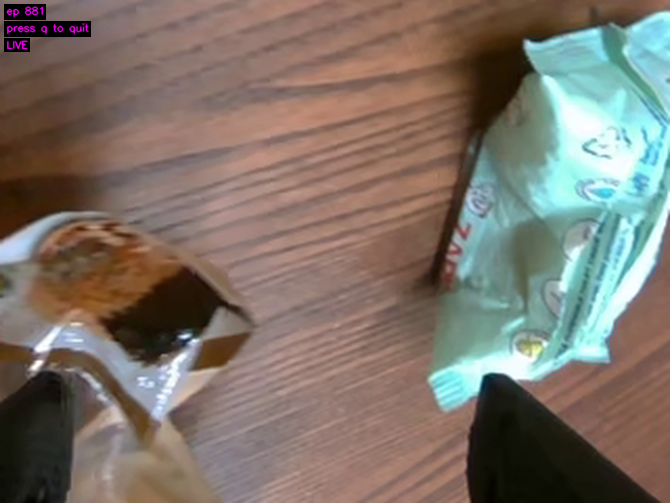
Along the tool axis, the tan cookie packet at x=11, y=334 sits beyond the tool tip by 23 mm.
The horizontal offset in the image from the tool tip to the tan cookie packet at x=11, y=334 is 44 mm left.
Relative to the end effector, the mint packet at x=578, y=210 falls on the right.
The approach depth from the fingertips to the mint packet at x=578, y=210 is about 94 mm.
